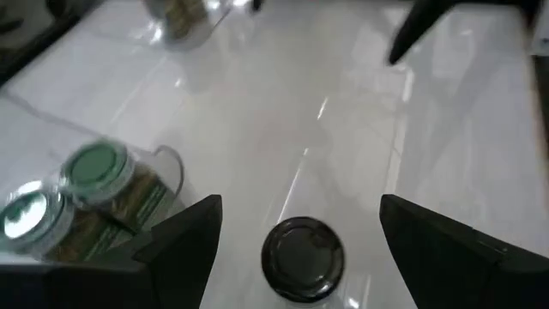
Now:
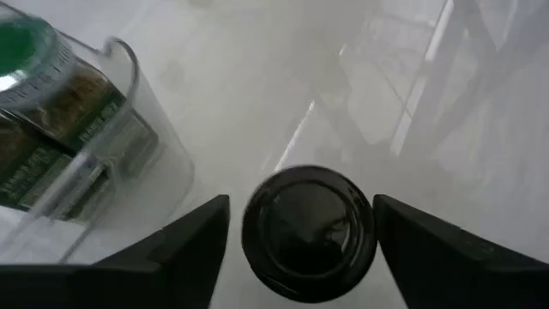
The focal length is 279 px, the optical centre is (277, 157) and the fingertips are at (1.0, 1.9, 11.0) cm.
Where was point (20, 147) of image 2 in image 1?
[94, 228]
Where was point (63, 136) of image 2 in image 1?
[125, 216]
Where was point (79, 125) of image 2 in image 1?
[134, 207]
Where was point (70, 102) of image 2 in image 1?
[131, 191]
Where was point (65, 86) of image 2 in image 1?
[130, 181]
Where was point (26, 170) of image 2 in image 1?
[97, 245]
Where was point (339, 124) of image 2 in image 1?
[324, 178]
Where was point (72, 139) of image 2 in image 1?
[131, 217]
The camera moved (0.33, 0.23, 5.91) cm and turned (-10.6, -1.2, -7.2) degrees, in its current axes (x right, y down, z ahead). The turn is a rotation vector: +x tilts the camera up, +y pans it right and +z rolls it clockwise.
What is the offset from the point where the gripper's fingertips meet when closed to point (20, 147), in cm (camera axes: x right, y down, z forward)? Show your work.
Same point in image 1: (94, 228)
Lens distortion: small
Without the rotation = (94, 228) rotated by (10.6, 1.2, 7.2) degrees = (102, 152)
Parallax in x = 102 - 20 = 82 px
Pixels from centre = 102 - 277 = -175 px
Depth = (focal length * move right - pixels from centre * move ahead) / parallax = (279 * 0.33 - (-175) * 5.91) / 82 = (92.07 - (-1034.25)) / 82 = 1126.32 / 82 = 13.7 cm
Right of the camera: about -12.8 cm
Down from the camera: about -0.5 cm
From the fingertips = (right, down, depth) - fingertips = (-12.8, -0.5, 13.7) - (1.0, 1.9, 11.0) = (-13.8, -2.4, 2.7) cm
Between the fingers? no
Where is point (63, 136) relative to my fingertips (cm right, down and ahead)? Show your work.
Same point in image 1: (125, 216)
Lens distortion: small
Without the rotation = (125, 216) rotated by (10.6, 1.2, 7.2) degrees = (132, 145)
Parallax in x = 132 - 63 = 69 px
Pixels from centre = 132 - 277 = -145 px
Depth = (focal length * move right - pixels from centre * move ahead) / parallax = (279 * 0.33 - (-145) * 5.91) / 69 = (92.07 - (-856.95)) / 69 = 949.02 / 69 = 13.8 cm
Right of the camera = (x - centre x) * depth / focal length = (63 - 277) * 13.8 / 279 = -10.6 cm
Down from the camera = (y - centre y) * depth / focal length = (136 - 157) * 13.8 / 279 = -1.0 cm
From the fingertips = (right, down, depth) - fingertips = (-10.6, -1.0, 13.8) - (1.0, 1.9, 11.0) = (-11.6, -2.9, 2.8) cm
Between the fingers? no
